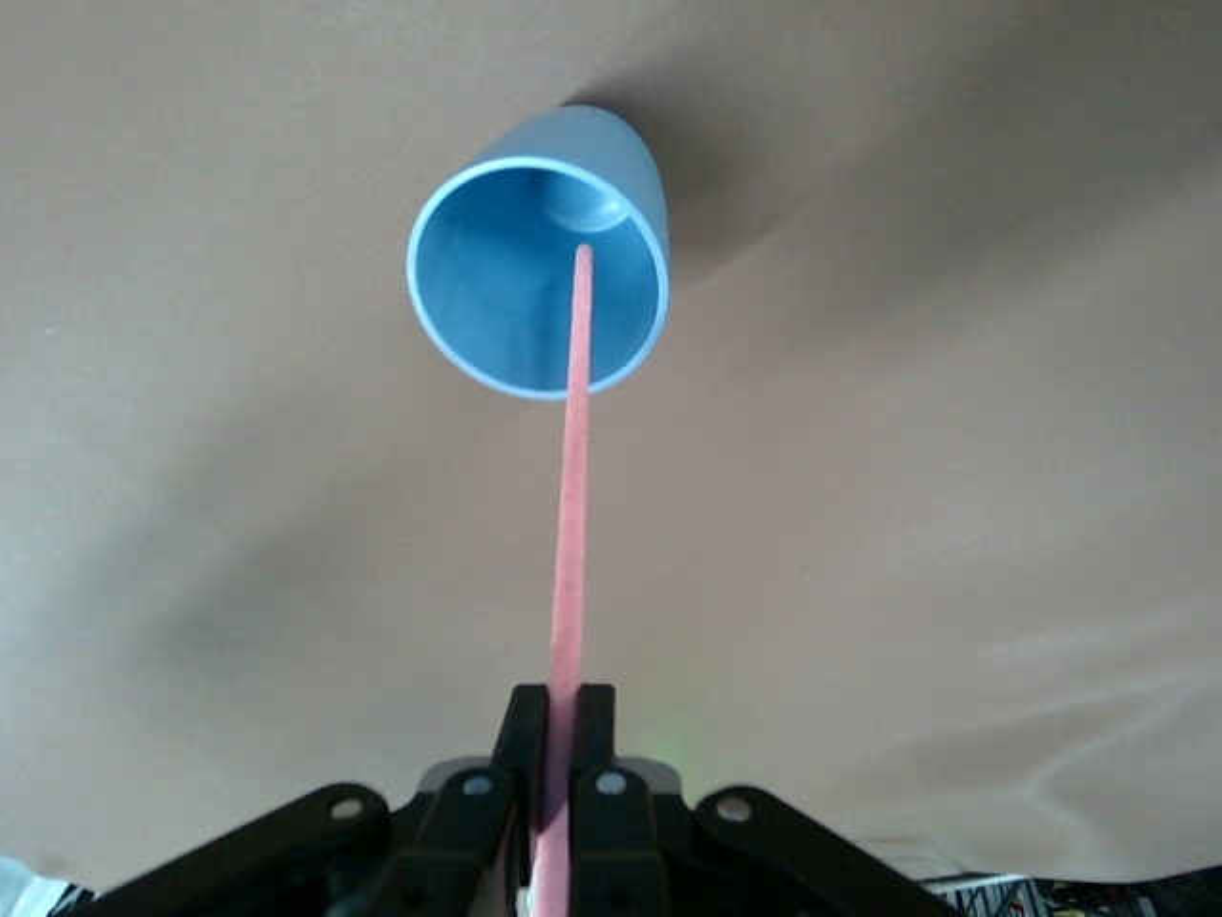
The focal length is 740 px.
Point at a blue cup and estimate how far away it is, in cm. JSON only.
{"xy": [482, 214], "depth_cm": 26.1}
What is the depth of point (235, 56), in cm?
28.5
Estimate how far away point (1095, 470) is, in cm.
36.1
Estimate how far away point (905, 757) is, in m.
0.54
